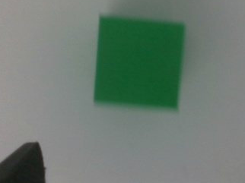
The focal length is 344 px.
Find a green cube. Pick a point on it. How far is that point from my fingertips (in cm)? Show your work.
Where the fingertips would meet: pixel (151, 167), depth ≈ 11.9 cm
Green cube: pixel (140, 62), depth ≈ 19.2 cm
Forward = object depth − fingertip depth = 19.2 − 11.9 = 7.3 cm
Right of the fingertips ≈ -0.4 cm
Down from the fingertips ≈ -4.0 cm
Straight-line distance = √(forward² + right² + down²) = √(7.3² + (-0.4)² + (-4.0)²) = 8.3 cm
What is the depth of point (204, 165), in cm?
25.7
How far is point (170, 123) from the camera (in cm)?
25.5
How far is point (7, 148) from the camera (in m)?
0.25
